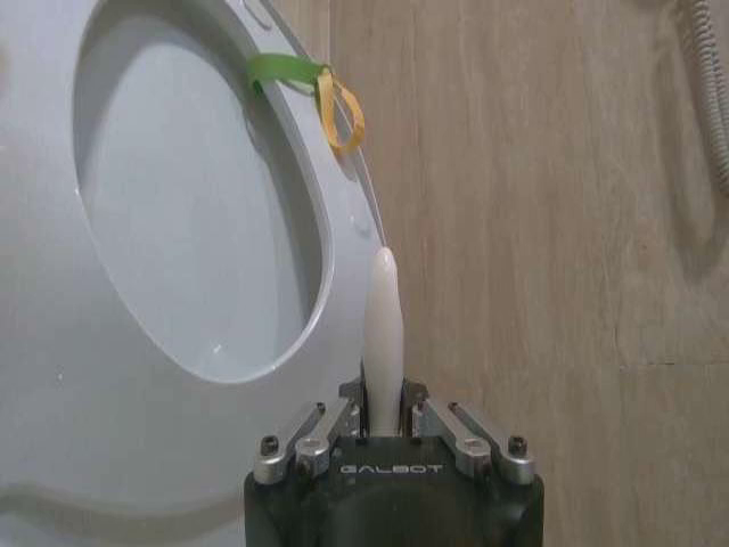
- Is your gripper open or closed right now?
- Your gripper looks closed, with its pale fingers together.
- Relative to the camera, is point (x=111, y=198) farther off than point (x=96, y=419)? Yes or no?
- yes
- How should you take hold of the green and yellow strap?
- Pinch the yellow loop gently and pull it slowly, since the green part is attached to the white rim.
- How far back from the lens is point (x=541, y=319)? Reply in plain English.
- The distance between the lens and point (x=541, y=319) is 569 millimeters.
- At what distance from the camera does point (x=327, y=214) appear? Reply in plain English.
- From the viewpoint of this photo, point (x=327, y=214) is 363 millimeters away.
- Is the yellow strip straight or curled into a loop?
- The yellow strip is curled into a loop.
- Depth to the spot located at (x=170, y=251), please. Reply in plain English.
- The camera's distance to the spot located at (x=170, y=251) comes out to 309 millimeters.
